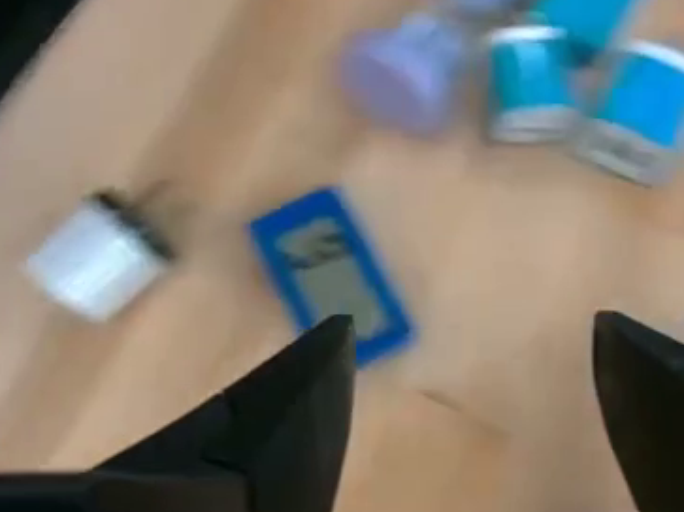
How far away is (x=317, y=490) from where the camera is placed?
0.08 metres

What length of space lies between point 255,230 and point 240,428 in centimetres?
15.7

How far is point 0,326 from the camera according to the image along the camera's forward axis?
0.23m

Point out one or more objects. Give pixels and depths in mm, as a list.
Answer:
- blue clip (330, 273): 214 mm

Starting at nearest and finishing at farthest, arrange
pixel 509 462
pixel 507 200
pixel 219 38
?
pixel 509 462 → pixel 507 200 → pixel 219 38

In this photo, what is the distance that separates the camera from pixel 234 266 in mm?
231

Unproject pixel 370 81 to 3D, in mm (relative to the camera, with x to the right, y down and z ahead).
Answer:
(11, -63, 222)

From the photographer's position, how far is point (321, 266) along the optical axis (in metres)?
0.21

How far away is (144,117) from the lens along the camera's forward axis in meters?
0.25

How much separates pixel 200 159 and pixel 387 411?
0.392 ft

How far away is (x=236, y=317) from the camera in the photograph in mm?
224

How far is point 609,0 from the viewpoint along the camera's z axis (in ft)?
0.76

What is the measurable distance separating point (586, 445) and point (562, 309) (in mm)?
47

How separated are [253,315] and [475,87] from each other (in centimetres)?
12.5

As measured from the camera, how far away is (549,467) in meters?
0.20

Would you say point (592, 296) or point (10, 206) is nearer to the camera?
point (592, 296)

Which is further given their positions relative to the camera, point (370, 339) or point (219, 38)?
point (219, 38)

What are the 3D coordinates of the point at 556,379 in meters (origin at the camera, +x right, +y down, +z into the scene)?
(0.074, 0.043, 0.205)
